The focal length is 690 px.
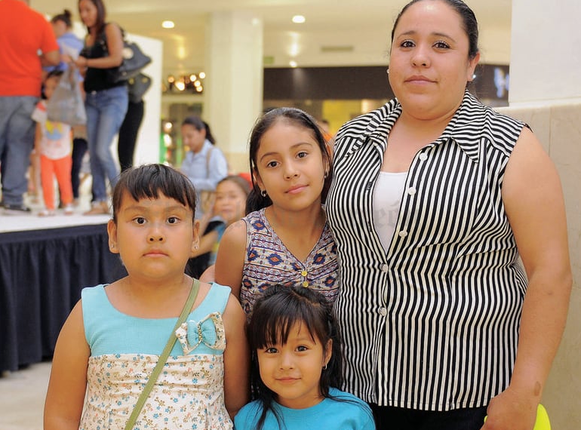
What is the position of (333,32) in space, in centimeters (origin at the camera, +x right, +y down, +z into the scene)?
(89, -378, 1425)

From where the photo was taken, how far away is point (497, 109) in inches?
84.1

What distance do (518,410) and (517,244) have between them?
32cm

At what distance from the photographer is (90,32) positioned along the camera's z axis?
199 inches

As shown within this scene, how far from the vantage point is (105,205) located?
16.9ft

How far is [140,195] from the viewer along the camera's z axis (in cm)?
141

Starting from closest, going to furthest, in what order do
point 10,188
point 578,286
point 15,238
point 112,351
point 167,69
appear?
1. point 112,351
2. point 578,286
3. point 15,238
4. point 10,188
5. point 167,69

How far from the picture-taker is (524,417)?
1.32 meters

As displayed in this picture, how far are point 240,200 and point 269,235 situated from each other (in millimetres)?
1956

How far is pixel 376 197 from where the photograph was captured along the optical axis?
1415 mm

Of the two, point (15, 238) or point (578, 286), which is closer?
point (578, 286)

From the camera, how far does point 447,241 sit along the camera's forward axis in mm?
1356

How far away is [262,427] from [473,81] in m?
0.93

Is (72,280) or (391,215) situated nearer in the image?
(391,215)

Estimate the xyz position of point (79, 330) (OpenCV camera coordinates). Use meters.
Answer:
(-0.43, 0.23, 1.39)

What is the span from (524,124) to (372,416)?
26.8 inches

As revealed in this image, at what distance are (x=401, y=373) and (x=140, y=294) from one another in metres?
0.57

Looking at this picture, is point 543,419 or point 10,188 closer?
point 543,419

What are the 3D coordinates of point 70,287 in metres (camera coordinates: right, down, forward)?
(-1.34, 0.44, 4.16)

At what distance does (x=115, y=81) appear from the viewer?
4974 mm

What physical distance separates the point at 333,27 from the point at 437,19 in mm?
12854

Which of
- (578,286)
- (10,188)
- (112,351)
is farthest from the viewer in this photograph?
(10,188)

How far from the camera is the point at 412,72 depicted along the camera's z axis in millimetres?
1424
